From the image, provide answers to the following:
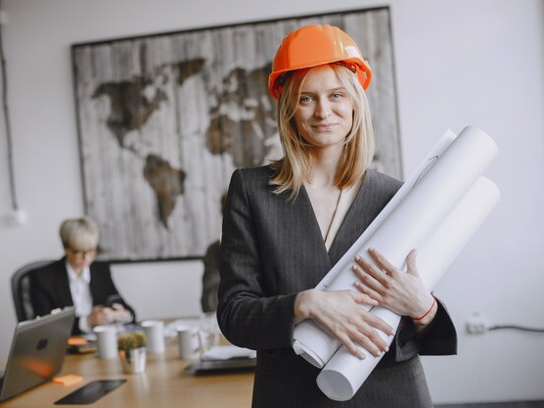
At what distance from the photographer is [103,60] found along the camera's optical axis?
385cm

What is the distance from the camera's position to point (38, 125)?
156 inches

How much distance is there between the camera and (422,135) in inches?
139

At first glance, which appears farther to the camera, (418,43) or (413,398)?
(418,43)

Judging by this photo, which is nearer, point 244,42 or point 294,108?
point 294,108

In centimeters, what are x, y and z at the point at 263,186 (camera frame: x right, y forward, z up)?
(-2, 119, 3)

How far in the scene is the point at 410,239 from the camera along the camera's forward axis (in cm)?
109

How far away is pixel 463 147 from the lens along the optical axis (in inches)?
46.2

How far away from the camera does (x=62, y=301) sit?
10.1ft

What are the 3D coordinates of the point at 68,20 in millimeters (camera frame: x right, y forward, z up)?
(-1291, 3909, 1164)

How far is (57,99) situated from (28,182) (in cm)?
57

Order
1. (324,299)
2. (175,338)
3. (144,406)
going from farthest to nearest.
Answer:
1. (175,338)
2. (144,406)
3. (324,299)

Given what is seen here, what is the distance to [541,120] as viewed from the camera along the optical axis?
11.3 feet

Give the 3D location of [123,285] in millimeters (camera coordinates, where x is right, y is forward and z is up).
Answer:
(-935, 3892, -512)

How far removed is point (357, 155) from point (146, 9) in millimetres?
2992

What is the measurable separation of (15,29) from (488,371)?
3.61 meters

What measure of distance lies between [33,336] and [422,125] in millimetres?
2399

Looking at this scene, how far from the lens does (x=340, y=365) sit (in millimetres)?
1033

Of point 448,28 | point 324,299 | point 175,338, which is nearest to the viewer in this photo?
point 324,299

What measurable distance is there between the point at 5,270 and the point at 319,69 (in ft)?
11.5

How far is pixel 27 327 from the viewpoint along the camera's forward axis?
1.98 meters

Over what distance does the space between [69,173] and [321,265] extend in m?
3.15
